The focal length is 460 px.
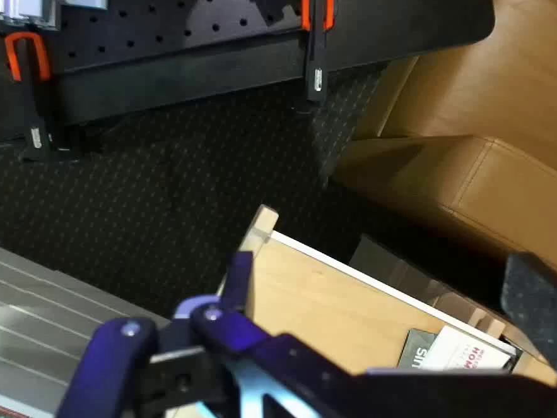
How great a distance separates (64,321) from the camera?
0.826 meters

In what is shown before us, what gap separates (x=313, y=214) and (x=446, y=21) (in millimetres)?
824

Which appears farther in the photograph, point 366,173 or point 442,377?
point 366,173

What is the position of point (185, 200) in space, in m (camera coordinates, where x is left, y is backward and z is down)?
(0.241, -1.213, -0.022)

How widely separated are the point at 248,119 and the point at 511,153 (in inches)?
28.28

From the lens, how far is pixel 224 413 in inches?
4.38

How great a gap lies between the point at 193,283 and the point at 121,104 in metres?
0.861

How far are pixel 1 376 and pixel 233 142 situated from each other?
747 millimetres

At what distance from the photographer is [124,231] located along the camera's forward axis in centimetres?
120.7

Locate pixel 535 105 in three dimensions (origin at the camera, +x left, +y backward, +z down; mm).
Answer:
(-528, -933, -212)

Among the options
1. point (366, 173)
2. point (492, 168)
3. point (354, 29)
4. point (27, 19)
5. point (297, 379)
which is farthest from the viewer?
point (366, 173)

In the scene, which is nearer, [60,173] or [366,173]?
[366,173]

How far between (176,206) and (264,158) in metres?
0.260

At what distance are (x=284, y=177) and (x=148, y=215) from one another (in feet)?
1.203

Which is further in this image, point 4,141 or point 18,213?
point 18,213

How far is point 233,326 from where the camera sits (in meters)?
0.111

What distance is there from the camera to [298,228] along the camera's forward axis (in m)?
1.248

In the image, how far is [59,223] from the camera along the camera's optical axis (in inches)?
46.83

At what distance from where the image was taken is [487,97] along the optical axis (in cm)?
92.4

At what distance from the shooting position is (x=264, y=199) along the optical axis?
1.231 metres

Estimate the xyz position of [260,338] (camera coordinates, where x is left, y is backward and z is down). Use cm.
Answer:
(0.4, -10.2, 2.9)

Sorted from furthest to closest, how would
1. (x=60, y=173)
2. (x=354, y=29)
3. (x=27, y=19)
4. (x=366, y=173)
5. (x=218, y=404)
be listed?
(x=60, y=173) > (x=366, y=173) > (x=354, y=29) > (x=27, y=19) > (x=218, y=404)

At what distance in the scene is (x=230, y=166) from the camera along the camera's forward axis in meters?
1.214
